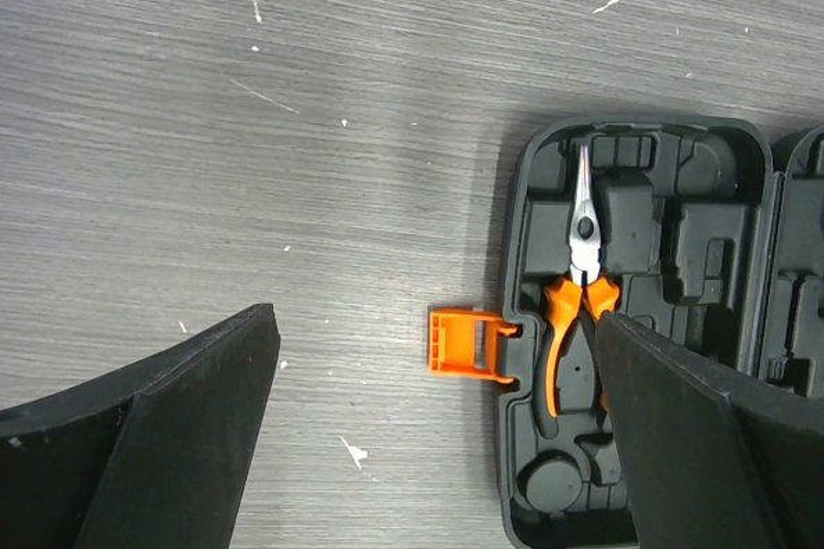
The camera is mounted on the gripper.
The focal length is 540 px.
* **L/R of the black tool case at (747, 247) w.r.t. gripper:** right
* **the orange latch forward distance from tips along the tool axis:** 0.08 m
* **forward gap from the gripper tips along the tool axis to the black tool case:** 0.11 m
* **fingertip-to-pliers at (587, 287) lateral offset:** 0.08 m right
